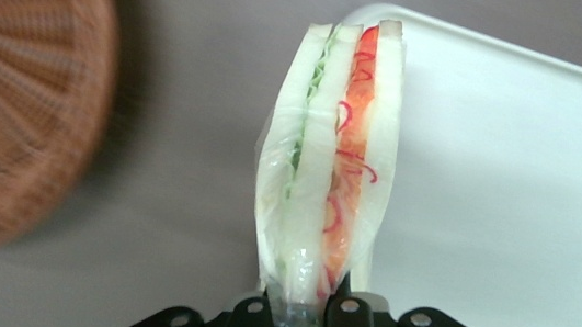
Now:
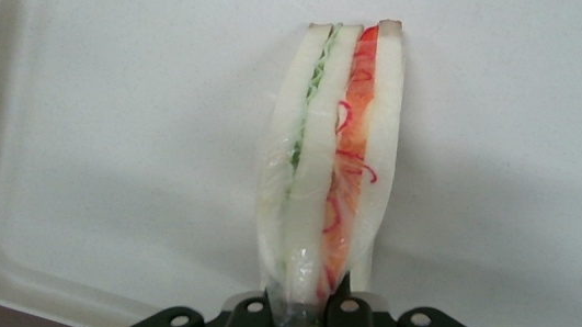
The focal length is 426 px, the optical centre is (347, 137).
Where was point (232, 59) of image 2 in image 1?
[466, 186]
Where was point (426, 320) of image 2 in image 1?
on the gripper
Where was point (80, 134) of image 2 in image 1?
hidden
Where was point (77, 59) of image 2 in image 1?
hidden
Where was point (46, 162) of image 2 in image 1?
hidden
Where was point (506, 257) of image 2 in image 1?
out of view
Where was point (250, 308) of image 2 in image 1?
on the gripper
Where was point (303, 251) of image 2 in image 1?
moved
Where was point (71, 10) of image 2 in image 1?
hidden
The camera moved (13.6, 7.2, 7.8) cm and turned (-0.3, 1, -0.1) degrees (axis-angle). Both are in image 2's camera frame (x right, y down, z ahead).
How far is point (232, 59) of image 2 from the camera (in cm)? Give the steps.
In image 1: (466, 186)
Lens distortion: small
Corrected for the turn = (466, 186) rotated by (0.3, -1, 0.1) degrees = (458, 184)
Shift in x = 458 − 232 = 226 px
Pixels from centre = 458 − 347 = 111 px
Depth = (focal length × move right − pixels from centre × move ahead) ÷ shift = (426 × 13.6 − 111 × 7.8) ÷ 226 = (5793.6 − 865.8) ÷ 226 = 4927.8 ÷ 226 = 21.8 cm
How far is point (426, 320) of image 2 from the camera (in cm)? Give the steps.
In image 1: it moves with the camera, so can't triangulate
Depth ≈ 10.7 cm
